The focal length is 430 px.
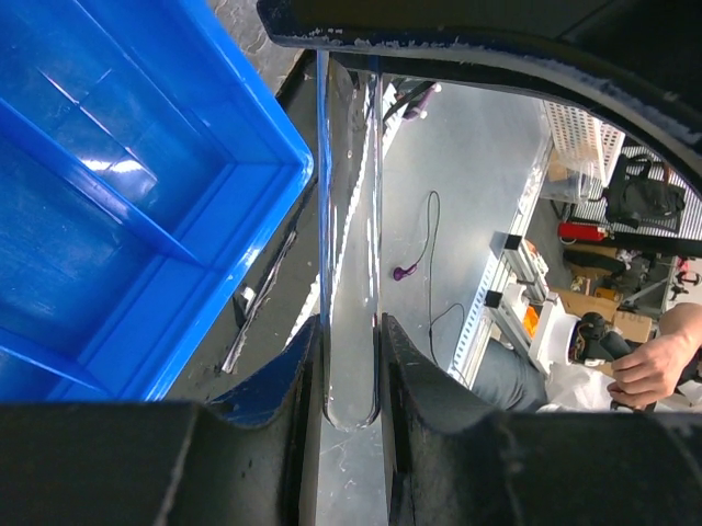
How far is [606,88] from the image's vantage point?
6.9cm

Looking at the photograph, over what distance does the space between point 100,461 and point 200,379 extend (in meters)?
0.322

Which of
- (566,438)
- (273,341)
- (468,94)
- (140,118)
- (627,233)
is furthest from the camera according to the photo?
(627,233)

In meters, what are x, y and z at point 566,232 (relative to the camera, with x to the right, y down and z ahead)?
(1.914, -0.289, 3.912)

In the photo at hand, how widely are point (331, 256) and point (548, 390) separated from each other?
3.507 ft

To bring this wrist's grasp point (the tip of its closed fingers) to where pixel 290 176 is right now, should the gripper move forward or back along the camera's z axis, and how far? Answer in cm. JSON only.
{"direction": "forward", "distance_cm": 11.3}

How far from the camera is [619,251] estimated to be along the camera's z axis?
4168mm

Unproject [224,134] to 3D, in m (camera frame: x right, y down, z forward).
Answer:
(-0.086, -0.084, 0.277)

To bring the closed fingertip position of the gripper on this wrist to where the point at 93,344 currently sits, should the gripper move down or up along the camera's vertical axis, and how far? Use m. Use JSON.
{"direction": "down", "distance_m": 0.030}

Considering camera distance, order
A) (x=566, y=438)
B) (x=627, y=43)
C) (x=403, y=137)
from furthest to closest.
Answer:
(x=403, y=137) → (x=627, y=43) → (x=566, y=438)

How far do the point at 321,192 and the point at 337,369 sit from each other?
49 millimetres

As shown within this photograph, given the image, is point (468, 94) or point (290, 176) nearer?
point (290, 176)

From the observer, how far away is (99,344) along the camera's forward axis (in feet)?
0.832

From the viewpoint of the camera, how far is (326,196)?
0.116 m

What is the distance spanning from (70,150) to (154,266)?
8.1 centimetres

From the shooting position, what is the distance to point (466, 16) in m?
0.080

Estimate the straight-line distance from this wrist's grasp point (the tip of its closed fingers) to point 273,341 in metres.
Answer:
0.245

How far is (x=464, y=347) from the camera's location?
70.2 cm

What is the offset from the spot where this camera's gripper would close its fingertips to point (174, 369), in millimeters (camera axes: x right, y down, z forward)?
(-91, 35, 69)

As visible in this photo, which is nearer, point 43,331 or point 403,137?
point 43,331

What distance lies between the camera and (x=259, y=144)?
268mm

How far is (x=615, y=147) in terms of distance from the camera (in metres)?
0.933

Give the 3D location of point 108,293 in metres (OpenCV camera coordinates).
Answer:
(-0.154, 0.018, 0.263)

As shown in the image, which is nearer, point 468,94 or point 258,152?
point 258,152

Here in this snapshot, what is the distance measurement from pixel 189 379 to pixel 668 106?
1.077ft

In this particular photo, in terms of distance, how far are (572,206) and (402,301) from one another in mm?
3844

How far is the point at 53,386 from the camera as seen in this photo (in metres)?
0.245
